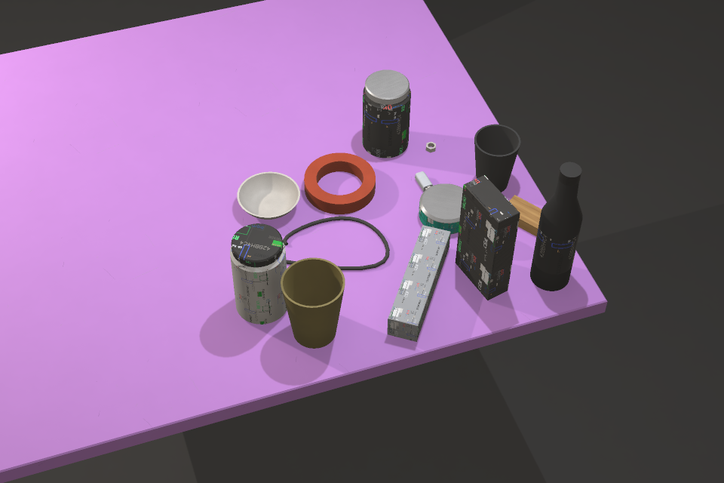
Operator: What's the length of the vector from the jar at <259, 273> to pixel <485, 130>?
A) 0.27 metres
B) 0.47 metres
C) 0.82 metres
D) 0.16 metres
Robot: B) 0.47 metres
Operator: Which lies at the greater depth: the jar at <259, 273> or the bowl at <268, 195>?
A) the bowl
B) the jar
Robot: A) the bowl
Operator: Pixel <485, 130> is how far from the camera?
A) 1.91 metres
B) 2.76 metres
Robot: A) 1.91 metres
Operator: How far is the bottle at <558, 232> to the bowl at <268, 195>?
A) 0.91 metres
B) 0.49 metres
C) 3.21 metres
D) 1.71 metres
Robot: B) 0.49 metres
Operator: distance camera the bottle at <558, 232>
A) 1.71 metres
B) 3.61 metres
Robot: A) 1.71 metres
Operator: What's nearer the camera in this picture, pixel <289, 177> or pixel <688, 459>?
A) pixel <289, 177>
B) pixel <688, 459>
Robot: A) pixel <289, 177>
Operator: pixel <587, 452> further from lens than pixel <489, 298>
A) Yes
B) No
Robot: A) Yes
